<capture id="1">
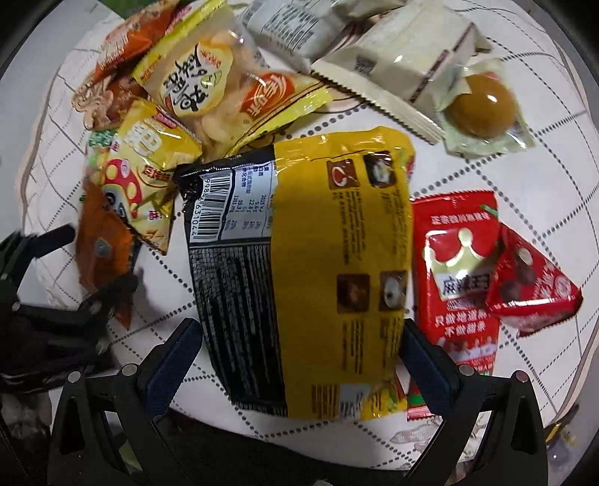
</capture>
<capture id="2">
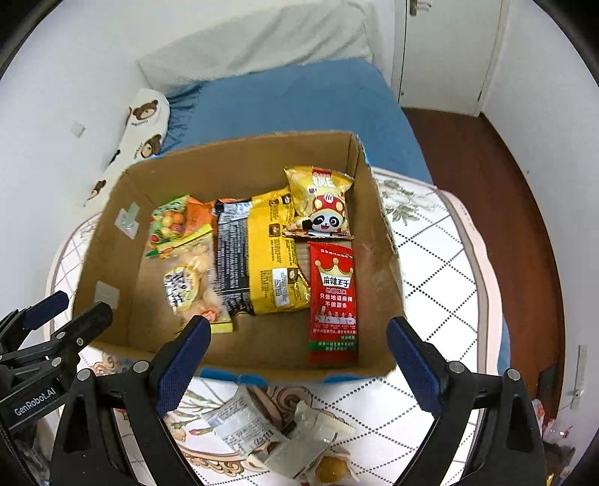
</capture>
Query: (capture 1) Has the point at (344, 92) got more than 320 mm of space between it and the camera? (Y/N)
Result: N
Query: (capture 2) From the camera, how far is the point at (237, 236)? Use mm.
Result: Approximately 262 mm.
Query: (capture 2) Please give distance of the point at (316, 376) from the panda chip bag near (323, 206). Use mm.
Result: I get 171 mm.
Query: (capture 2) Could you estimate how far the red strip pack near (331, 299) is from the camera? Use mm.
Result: 232 mm, roughly.
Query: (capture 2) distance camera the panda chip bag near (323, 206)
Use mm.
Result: Its depth is about 245 mm.
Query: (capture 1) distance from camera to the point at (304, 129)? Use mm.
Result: Somewhere near 139 mm.
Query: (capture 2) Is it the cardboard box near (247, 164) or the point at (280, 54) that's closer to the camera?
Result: The cardboard box near (247, 164), by the look of it.
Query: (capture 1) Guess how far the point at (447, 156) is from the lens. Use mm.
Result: It's roughly 120 mm from the lens.
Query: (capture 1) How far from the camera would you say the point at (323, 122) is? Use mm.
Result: It's about 136 mm away.
